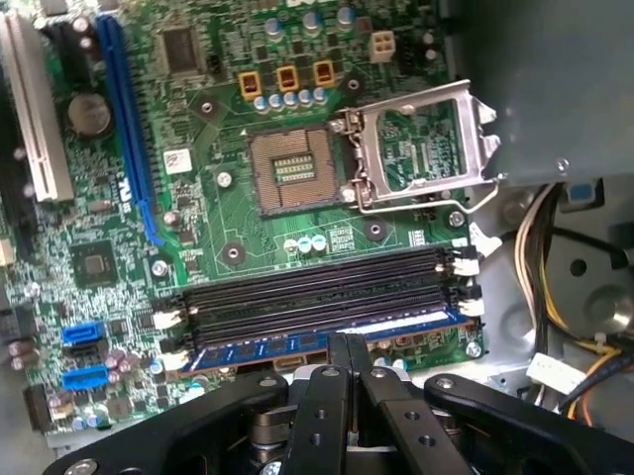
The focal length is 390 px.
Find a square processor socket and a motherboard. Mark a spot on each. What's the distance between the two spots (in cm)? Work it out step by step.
Square processor socket: pixel (293, 168), depth ≈ 20.0 cm
Motherboard: pixel (190, 237), depth ≈ 20.1 cm
Difference across the image ≈ 6.3 cm
Depth difference = 20.1 − 20.0 = 0.1 cm
Total distance = √(difference across the image² + depth difference²) = √(6.3² + 0.1²) = 6.3 cm
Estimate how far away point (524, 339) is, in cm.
22.5
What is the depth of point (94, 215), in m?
0.198
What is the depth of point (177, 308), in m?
0.190
